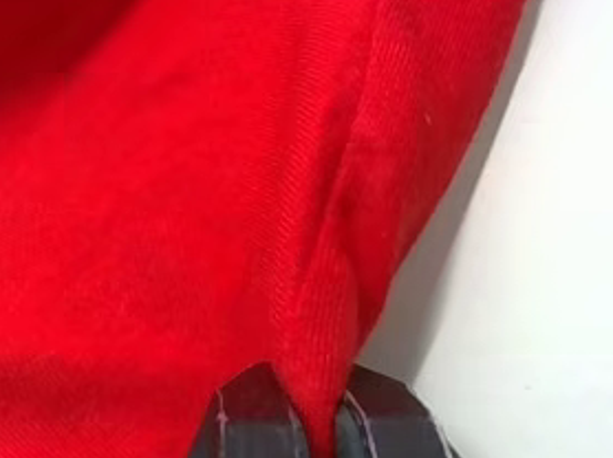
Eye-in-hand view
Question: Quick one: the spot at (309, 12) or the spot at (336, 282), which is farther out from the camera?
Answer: The spot at (309, 12).

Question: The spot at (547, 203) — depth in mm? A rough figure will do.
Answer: 108 millimeters.

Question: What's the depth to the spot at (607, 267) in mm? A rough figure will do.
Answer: 104 millimeters.

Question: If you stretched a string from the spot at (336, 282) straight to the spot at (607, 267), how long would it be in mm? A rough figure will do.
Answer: 33 millimeters.

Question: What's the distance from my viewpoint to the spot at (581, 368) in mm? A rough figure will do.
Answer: 100 millimeters.

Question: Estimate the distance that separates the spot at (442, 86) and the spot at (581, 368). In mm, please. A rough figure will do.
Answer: 37 millimeters.

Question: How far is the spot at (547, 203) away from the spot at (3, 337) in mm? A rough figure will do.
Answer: 70 millimeters.

